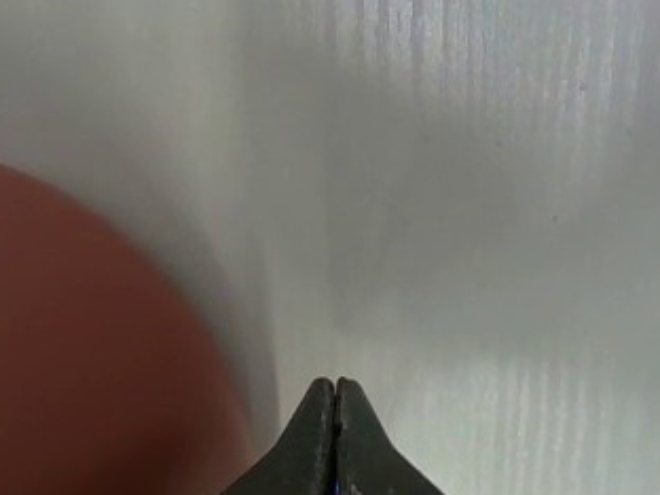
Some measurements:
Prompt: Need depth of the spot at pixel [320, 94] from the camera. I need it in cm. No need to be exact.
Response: approximately 15 cm

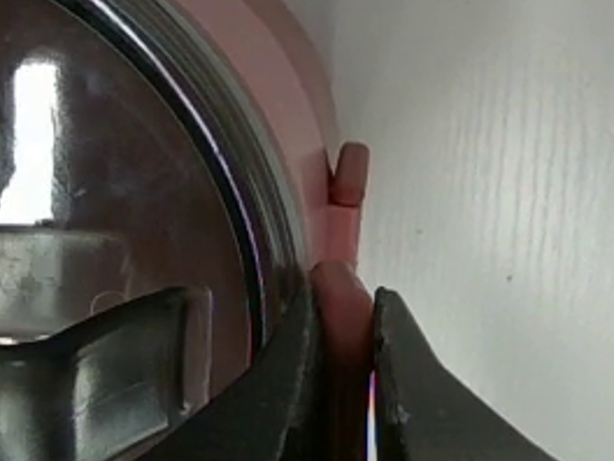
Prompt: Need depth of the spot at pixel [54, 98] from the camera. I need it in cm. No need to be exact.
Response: approximately 17 cm

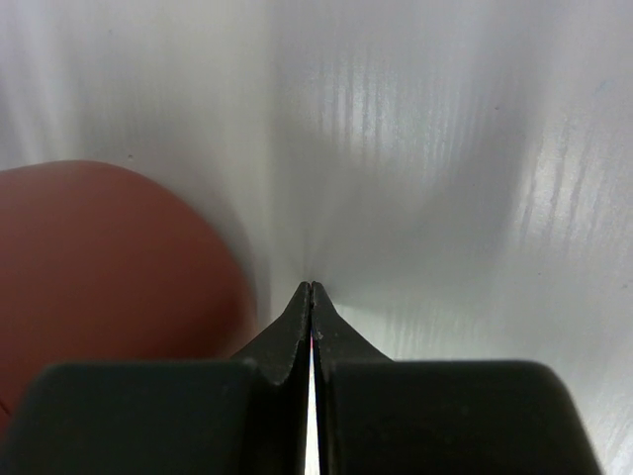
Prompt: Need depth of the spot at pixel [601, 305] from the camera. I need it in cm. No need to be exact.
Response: approximately 11 cm

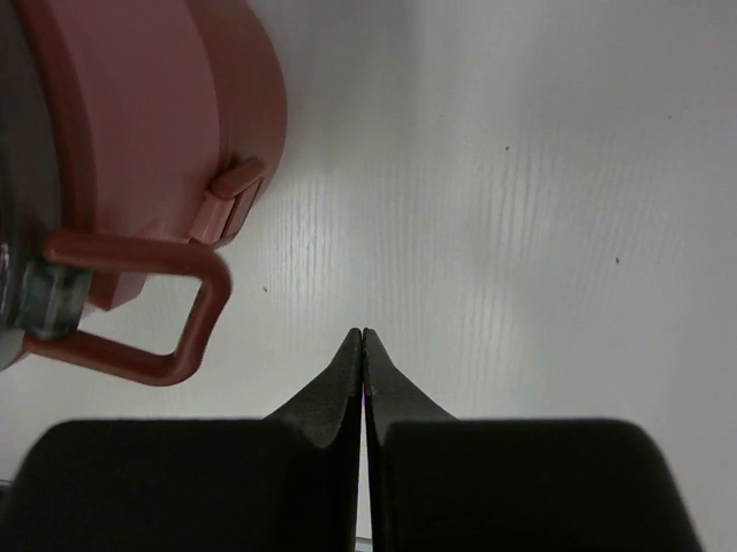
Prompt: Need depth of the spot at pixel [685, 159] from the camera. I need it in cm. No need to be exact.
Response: approximately 22 cm

